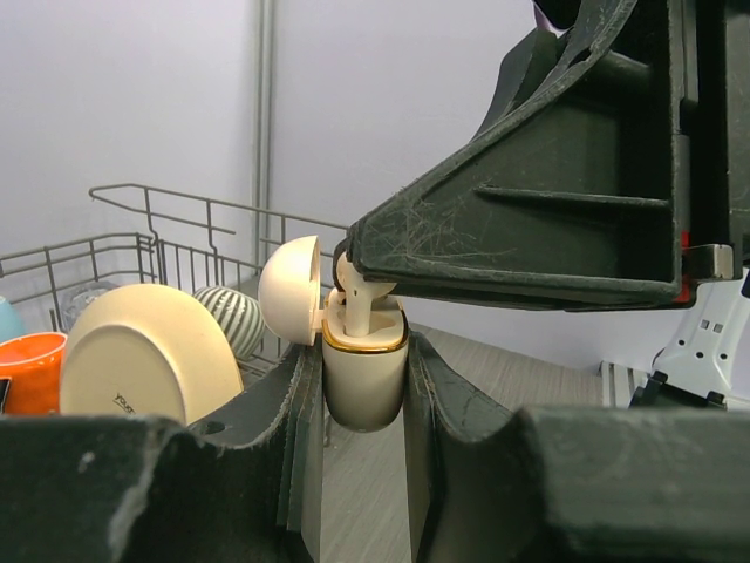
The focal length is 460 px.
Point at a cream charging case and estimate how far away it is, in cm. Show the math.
Pixel: (363, 368)
Endpoints: (283, 244), (400, 407)
Size in pixels = √((400 - 283)² + (407 - 244)²) = 201 px
Physical size ≈ 5.2 cm
Distance from the camera = focal length · physical size / size in pixels = 460 · 5.2 / 201 = 11.9 cm
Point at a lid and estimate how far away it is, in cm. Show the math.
Pixel: (290, 278)
Endpoints: (289, 242), (289, 340)
Size in pixels = 340 - 242 = 98 px
Physical size ≈ 2.5 cm
Distance from the camera = focal length · physical size / size in pixels = 460 · 2.5 / 98 = 11.7 cm
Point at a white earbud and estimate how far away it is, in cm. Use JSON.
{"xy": [360, 292], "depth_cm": 11.5}
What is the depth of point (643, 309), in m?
0.133
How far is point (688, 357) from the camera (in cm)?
43.9
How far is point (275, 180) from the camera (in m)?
0.966
